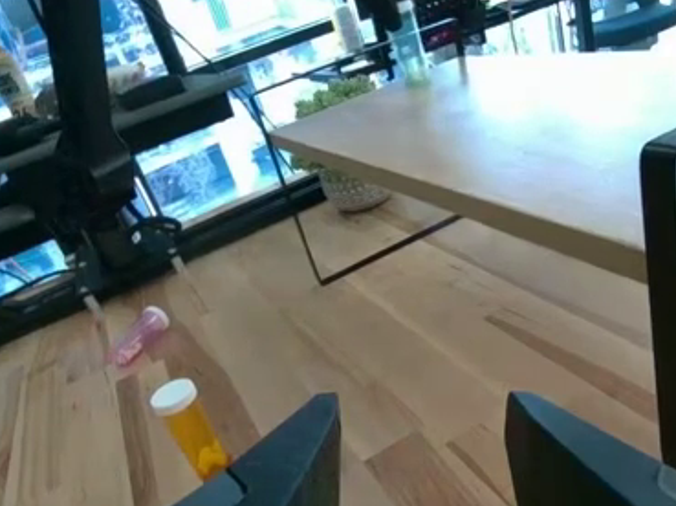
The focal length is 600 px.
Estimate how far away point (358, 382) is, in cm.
41.0
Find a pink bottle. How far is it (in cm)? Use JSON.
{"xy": [151, 325], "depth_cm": 56.2}
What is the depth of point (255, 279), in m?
0.617
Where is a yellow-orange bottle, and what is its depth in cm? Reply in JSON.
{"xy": [174, 402], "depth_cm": 34.3}
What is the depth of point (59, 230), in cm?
67.6
